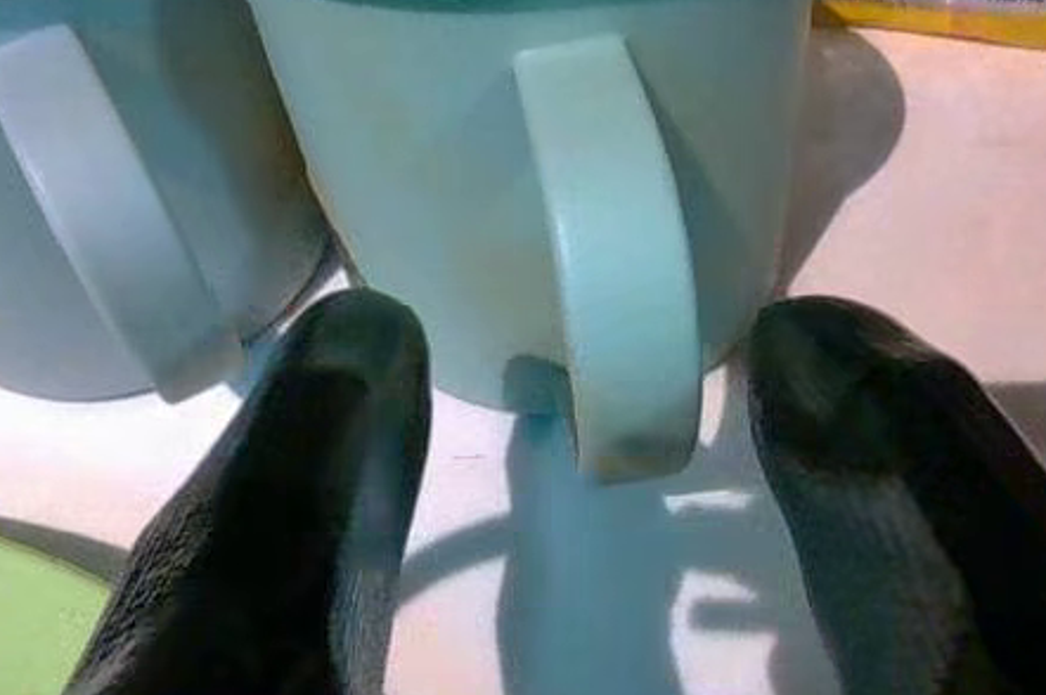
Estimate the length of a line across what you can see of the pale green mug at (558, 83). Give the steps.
Real span: about 7.1 cm
Edge pixels: (261, 34), (795, 123)
Span in pixels = sqrt((795 - 261)^2 + (123 - 34)^2) = 541 px
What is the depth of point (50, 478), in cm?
15.2
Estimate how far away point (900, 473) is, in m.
0.071
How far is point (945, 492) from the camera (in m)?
0.068
